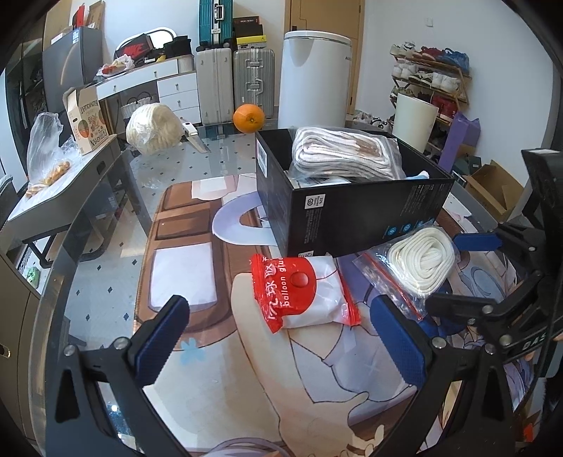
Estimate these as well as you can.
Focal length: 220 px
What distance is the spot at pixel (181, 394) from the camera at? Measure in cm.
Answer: About 9.6 centimetres.
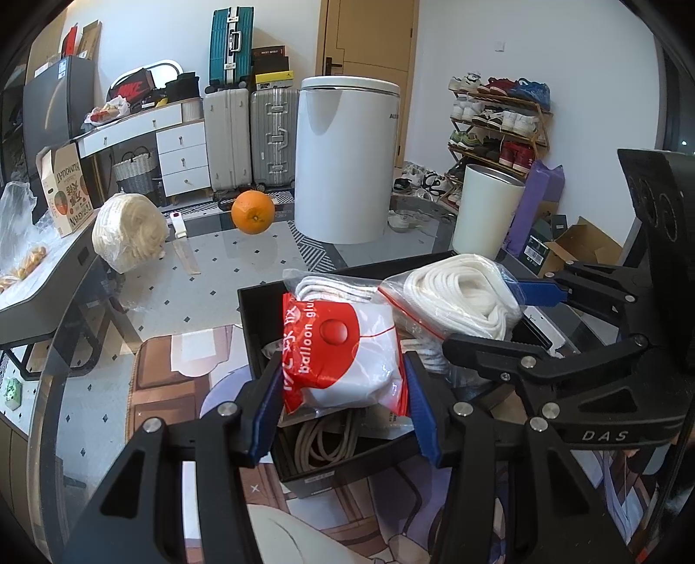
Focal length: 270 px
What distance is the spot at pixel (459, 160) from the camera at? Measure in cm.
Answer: About 164.4 centimetres.
